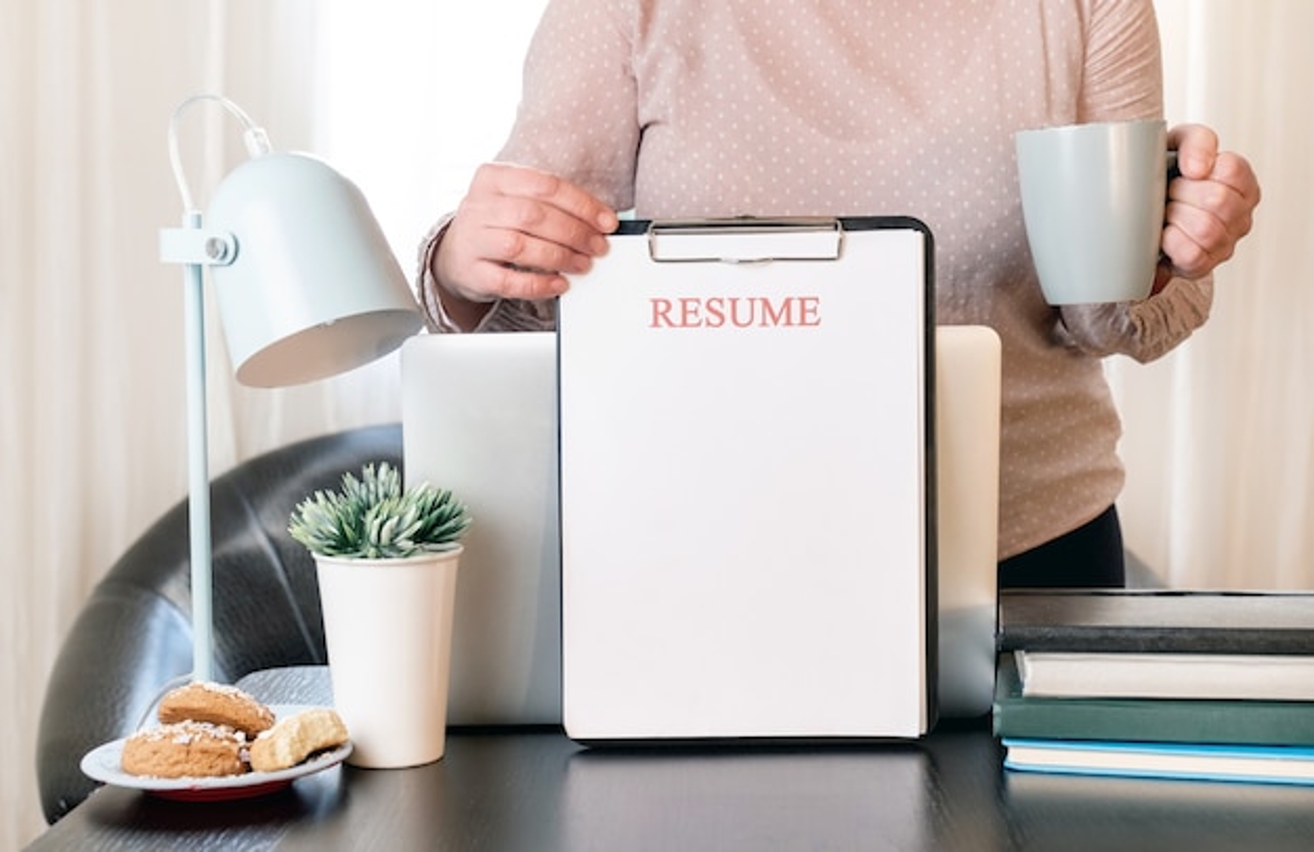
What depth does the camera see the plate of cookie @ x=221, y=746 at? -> 154.2 cm
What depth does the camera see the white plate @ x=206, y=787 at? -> 152.1 cm
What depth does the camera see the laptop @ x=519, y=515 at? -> 168.3 cm
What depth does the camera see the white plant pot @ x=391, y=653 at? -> 158.9 cm
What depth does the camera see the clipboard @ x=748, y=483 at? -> 162.9 cm
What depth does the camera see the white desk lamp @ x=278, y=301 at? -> 159.0 cm
